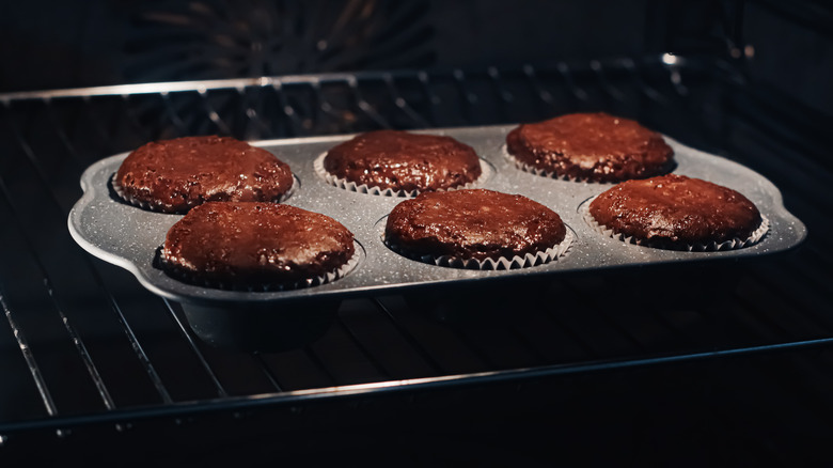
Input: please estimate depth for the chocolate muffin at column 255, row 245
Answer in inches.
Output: 19.0 inches
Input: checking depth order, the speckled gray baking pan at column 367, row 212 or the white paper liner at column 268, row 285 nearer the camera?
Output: the white paper liner
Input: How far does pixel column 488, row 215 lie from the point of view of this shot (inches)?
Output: 20.4 inches
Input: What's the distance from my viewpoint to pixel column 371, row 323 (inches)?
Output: 27.6 inches
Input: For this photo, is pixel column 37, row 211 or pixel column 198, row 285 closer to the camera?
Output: pixel column 198, row 285
